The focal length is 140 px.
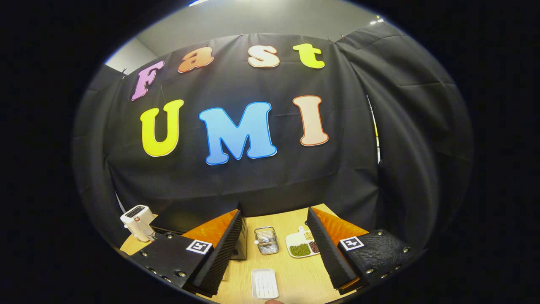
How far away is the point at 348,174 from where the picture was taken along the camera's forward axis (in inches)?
27.29

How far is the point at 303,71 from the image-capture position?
0.636m

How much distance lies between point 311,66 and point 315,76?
93mm

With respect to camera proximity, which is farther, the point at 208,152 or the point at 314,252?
the point at 208,152

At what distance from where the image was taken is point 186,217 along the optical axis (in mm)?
600

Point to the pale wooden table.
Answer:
(295, 274)

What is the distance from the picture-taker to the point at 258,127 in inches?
24.98

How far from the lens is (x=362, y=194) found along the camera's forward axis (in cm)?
66.3

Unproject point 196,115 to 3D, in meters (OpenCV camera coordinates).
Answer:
(-0.366, -0.225, 0.572)

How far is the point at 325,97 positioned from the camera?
0.664 meters

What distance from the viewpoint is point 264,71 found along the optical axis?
607mm

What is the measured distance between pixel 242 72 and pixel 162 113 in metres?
0.502

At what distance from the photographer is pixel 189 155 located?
0.587 meters

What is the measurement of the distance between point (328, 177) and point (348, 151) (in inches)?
8.14

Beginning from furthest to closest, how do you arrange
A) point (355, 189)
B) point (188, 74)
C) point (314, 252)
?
point (355, 189)
point (188, 74)
point (314, 252)

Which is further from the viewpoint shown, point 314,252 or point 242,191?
point 242,191

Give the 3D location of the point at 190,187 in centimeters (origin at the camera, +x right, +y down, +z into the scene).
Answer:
(-41.6, 18.7, 59.9)

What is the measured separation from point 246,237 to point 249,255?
10.2cm
